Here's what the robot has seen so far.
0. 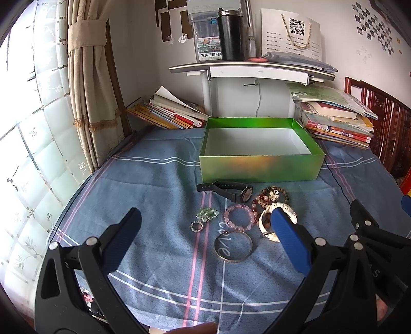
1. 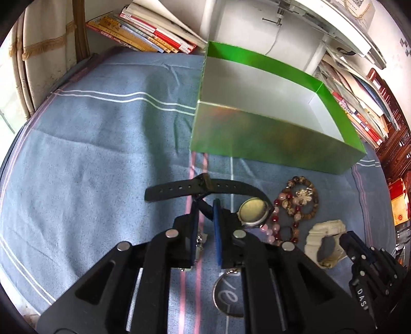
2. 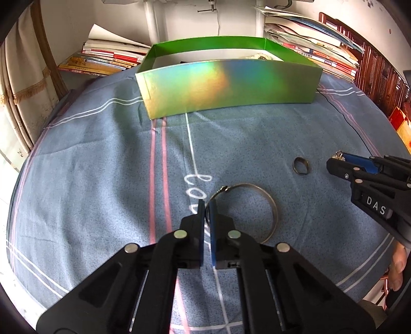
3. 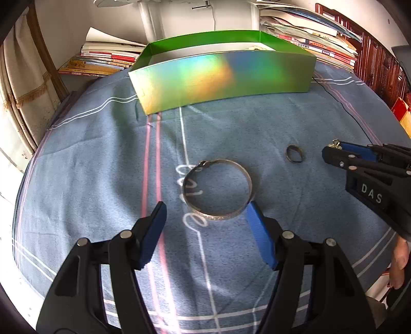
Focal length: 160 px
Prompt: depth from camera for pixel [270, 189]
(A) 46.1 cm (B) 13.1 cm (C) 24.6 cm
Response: B

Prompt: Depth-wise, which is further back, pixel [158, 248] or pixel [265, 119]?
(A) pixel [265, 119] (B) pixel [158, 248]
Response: A

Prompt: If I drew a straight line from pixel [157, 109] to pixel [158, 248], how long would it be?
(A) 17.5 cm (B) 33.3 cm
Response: A

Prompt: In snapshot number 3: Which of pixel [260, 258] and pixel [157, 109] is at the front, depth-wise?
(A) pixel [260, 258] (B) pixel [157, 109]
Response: A

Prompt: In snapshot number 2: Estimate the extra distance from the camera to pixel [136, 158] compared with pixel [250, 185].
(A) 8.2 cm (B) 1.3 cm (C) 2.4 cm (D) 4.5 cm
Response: C

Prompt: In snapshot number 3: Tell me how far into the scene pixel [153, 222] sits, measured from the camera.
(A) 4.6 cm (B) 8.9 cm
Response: B

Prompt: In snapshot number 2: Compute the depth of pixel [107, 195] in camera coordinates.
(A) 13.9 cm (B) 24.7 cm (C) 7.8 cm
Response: A

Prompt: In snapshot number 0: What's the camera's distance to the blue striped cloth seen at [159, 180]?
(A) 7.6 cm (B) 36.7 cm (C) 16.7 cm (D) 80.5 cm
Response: B

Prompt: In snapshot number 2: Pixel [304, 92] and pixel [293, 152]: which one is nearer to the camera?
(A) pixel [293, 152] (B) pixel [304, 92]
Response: A

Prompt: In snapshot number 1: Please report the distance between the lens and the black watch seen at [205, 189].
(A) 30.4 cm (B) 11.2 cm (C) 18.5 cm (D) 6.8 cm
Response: B

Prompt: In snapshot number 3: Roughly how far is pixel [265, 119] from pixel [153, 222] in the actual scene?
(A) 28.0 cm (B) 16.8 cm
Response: B

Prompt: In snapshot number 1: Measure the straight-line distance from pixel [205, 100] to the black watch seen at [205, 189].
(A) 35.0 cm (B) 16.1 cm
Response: B

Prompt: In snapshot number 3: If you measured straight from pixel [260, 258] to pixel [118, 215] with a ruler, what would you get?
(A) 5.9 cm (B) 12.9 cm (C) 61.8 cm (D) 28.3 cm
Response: B

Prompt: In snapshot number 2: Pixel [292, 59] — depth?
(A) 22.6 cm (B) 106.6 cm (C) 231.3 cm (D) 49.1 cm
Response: A

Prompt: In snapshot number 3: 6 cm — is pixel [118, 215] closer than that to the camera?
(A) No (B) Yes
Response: A

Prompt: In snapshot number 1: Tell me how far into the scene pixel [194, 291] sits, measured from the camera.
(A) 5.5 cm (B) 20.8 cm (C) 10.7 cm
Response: C

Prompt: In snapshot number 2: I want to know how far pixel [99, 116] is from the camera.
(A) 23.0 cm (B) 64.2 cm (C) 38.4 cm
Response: A

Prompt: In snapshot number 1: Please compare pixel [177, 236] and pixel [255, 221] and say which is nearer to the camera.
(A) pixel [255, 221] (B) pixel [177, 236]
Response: B

